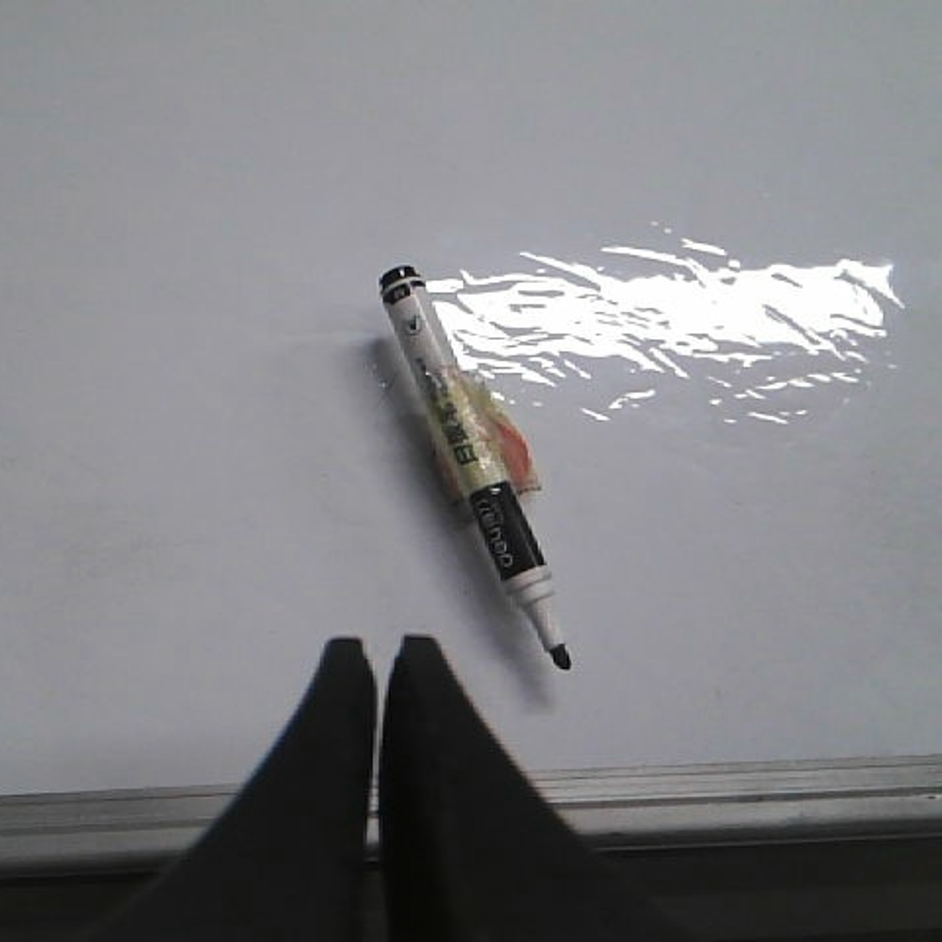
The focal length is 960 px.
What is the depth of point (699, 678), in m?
0.294
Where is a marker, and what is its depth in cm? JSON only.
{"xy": [464, 432], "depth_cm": 29.2}
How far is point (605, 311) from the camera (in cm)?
34.3
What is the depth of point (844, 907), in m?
0.300
